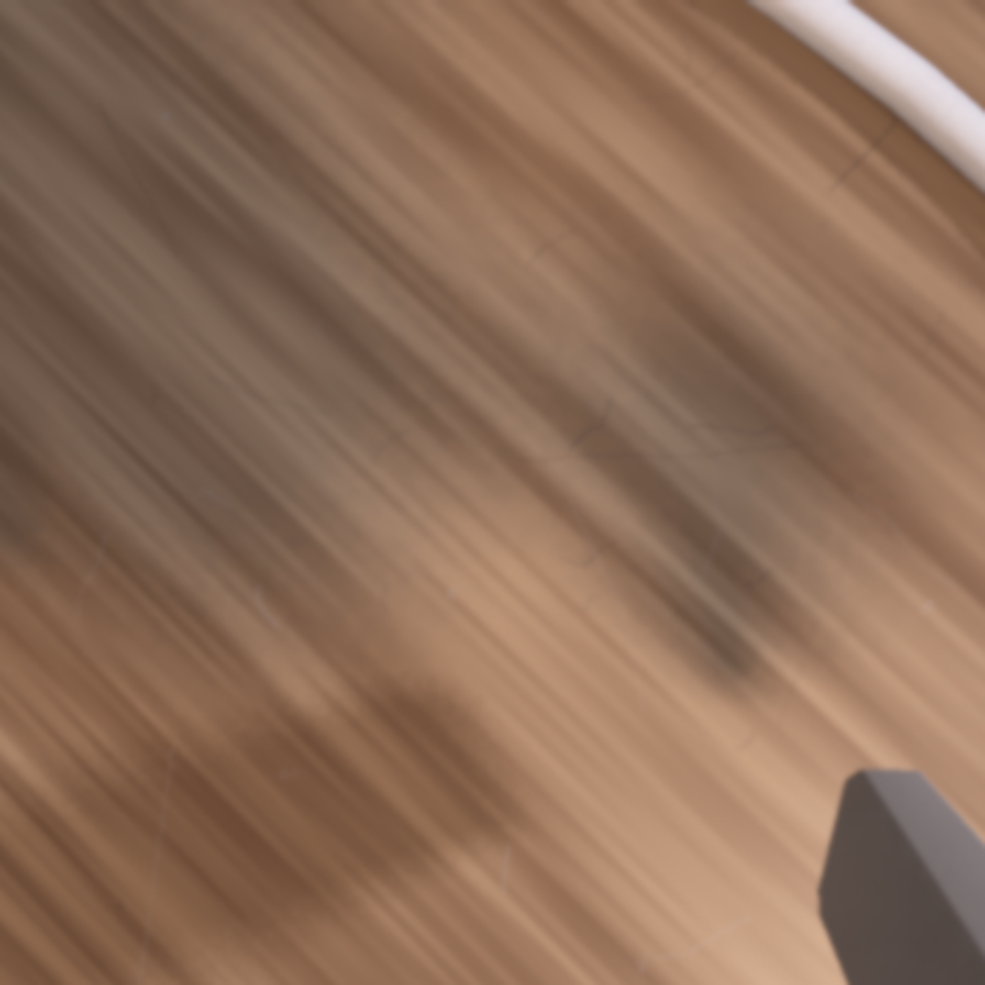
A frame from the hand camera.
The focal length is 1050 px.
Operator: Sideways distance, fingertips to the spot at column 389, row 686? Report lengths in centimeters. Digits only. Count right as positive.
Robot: -0.2
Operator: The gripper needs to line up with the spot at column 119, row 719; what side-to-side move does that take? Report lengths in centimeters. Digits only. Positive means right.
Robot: -3.8
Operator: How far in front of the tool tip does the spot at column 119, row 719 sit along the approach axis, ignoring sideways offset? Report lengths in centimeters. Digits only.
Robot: 3.8
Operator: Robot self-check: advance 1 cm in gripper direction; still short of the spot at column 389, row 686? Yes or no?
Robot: yes
